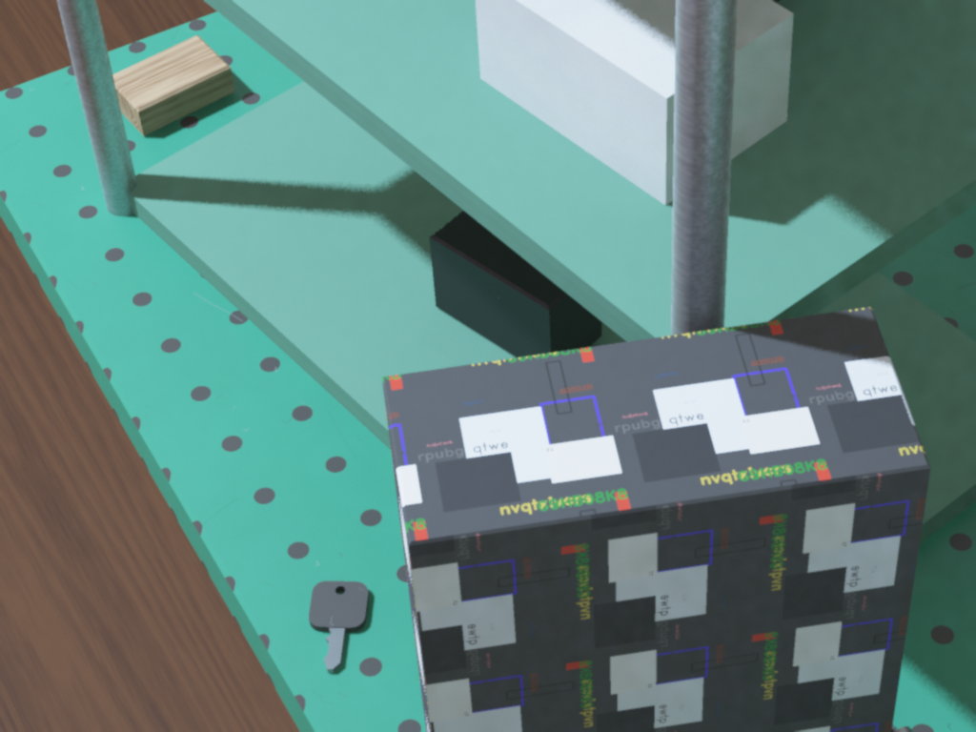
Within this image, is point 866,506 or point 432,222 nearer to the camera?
point 866,506

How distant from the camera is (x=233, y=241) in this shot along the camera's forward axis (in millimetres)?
992

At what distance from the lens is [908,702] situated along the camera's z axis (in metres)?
0.830

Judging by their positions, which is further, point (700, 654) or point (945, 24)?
point (945, 24)

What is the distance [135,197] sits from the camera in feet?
3.327

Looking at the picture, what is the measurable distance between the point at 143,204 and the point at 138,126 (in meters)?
0.062

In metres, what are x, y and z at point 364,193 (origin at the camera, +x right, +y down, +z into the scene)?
(-0.055, -0.076, 1.008)

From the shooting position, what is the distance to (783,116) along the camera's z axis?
757 mm

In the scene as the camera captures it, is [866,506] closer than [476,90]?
Yes

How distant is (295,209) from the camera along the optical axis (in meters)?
1.004

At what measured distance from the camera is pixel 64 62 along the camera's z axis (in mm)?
2506

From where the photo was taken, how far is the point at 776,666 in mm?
679

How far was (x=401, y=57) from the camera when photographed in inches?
31.18

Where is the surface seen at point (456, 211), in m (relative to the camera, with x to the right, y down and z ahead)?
(-0.014, -0.068, 0.998)

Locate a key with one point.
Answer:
[337,615]

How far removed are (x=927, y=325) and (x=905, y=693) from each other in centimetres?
17.5

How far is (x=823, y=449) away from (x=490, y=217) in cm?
16.6

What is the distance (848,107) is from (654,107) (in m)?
0.088
